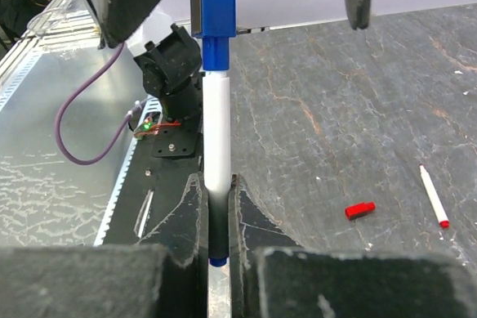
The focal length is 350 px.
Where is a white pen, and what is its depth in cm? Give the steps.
Location: (434, 201)
Edge pixels: (421, 164), (446, 228)
Span in the image = sqrt((446 - 421)**2 + (228 - 164)**2) = 69 px
True span ~ 8.4 cm
Depth = focal length * true span / span in the image = 350 * 8.4 / 69 = 42.6 cm
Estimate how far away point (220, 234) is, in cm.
8.7
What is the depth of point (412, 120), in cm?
49.3
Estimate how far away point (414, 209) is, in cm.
40.7
